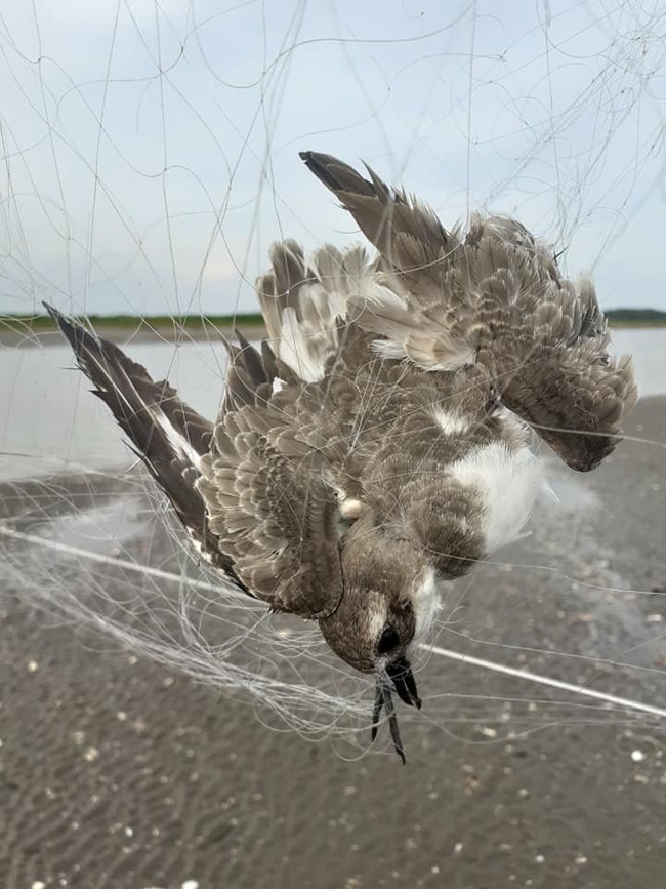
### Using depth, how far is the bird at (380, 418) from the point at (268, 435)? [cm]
4.0 centimetres.

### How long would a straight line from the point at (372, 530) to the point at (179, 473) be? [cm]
7.4 centimetres.

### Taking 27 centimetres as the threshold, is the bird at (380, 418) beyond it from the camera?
Yes.

